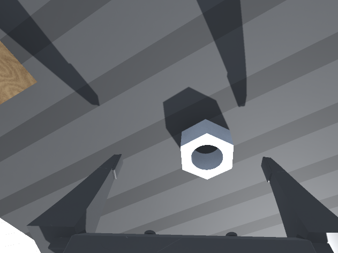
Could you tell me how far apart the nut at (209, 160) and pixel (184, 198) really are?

6.2 centimetres

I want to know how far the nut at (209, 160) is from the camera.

18.4 centimetres

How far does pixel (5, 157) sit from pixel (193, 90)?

17.7 centimetres

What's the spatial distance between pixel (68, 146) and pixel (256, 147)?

15.9 centimetres

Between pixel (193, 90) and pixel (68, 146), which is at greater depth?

Pixel (68, 146)

